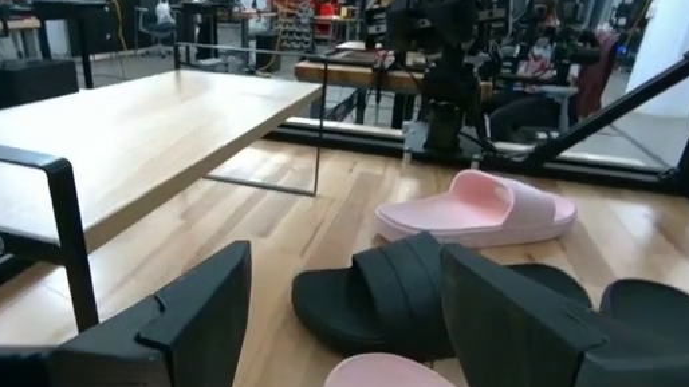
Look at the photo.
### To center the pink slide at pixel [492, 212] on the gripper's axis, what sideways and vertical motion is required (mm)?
192 mm to the right; 137 mm down.

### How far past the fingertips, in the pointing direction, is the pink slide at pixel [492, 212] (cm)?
About 35.6 cm.

